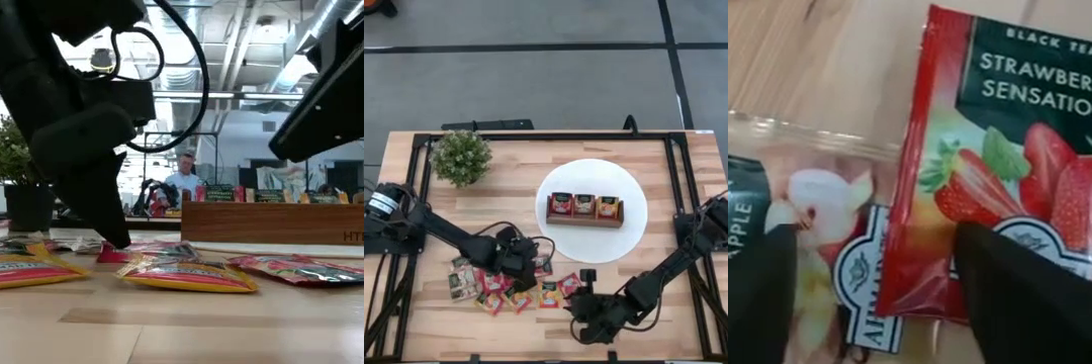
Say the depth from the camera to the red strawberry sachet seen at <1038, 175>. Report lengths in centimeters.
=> 11.7
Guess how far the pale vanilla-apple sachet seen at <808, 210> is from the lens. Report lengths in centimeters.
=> 11.4
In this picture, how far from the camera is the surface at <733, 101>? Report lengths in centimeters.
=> 12.3
